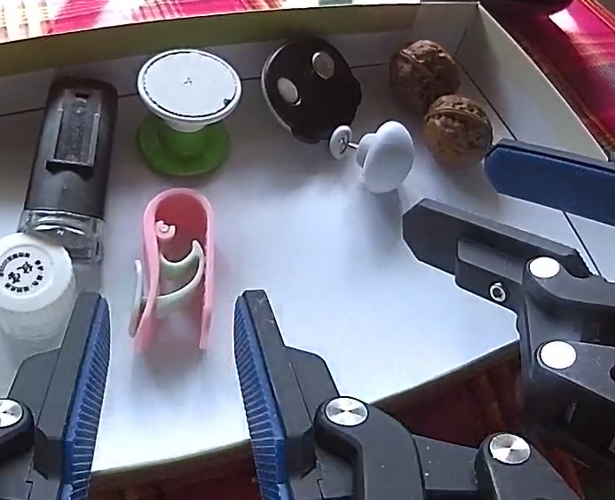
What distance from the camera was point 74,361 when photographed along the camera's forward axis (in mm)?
90

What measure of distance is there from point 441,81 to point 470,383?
0.119 meters

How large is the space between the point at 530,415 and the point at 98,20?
230 mm

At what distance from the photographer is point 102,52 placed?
0.177 m

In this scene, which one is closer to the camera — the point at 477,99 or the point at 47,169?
the point at 47,169

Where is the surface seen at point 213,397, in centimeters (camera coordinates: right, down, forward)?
(-2.5, 4.2, 15.1)

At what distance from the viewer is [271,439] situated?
0.273 feet

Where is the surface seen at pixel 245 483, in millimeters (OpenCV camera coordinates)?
(-14, 65, 142)

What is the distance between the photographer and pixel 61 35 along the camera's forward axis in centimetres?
16.5

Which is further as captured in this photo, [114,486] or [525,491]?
[114,486]

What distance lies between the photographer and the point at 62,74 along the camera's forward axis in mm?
177

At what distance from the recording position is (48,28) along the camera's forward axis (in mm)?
212

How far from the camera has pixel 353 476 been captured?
0.252 feet

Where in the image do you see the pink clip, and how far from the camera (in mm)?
(175, 265), 151 mm

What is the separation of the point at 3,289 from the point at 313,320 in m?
0.092

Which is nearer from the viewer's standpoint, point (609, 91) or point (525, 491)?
point (525, 491)

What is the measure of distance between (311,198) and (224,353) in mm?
66

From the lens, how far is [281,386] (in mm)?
92
